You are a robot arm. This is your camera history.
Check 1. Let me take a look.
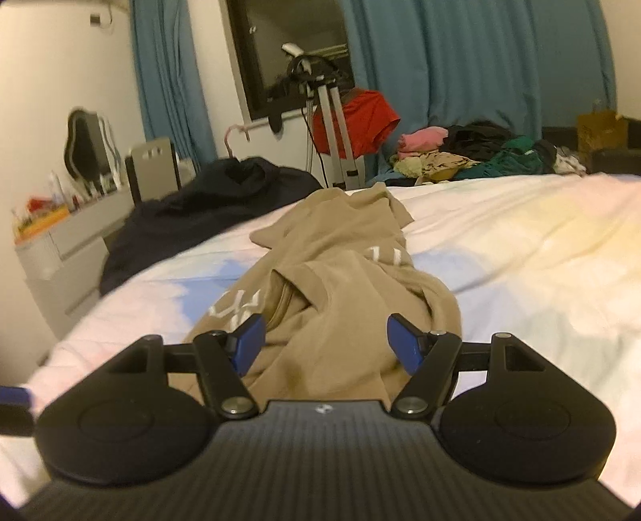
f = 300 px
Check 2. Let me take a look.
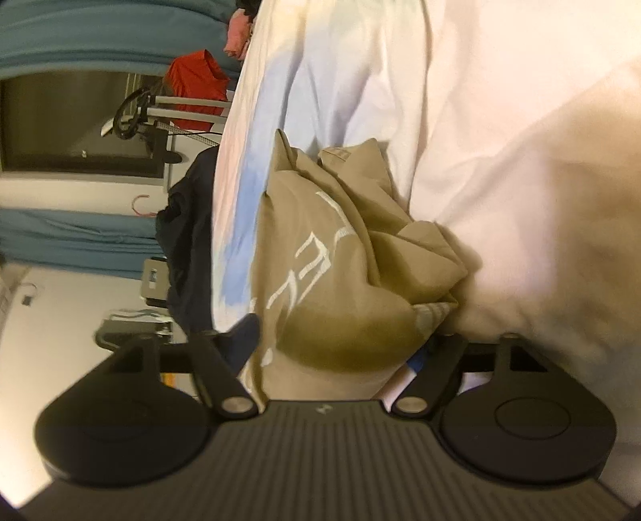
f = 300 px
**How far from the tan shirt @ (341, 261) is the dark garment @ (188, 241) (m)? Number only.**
0.6

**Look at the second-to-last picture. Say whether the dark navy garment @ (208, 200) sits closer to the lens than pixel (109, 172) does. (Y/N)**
Y

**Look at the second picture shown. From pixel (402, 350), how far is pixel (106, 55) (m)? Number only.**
1.7

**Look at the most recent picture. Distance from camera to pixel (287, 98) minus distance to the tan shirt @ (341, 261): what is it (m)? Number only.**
0.2

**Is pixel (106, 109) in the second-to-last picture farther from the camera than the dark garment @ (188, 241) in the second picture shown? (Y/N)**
Y

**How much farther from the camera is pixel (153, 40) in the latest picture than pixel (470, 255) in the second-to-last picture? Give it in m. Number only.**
0.7

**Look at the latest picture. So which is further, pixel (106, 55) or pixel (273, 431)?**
pixel (106, 55)

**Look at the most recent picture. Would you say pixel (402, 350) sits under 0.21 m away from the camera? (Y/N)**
Y

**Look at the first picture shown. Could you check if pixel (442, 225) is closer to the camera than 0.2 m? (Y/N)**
N

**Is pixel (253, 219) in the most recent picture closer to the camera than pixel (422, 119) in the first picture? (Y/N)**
Y

